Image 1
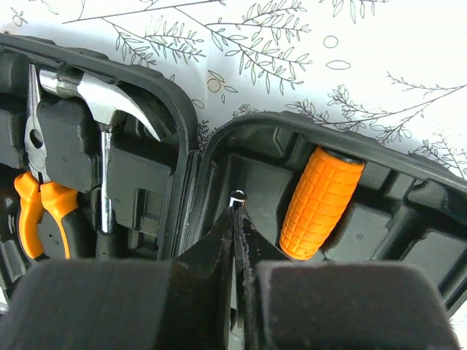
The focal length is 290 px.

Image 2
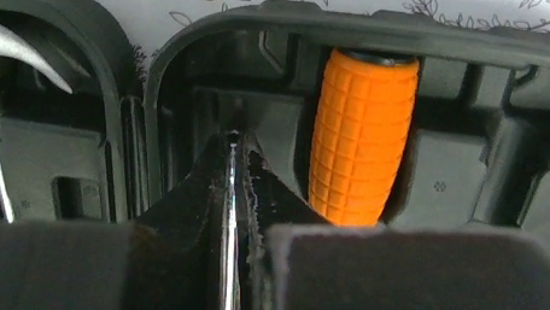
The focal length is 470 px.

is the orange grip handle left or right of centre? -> right
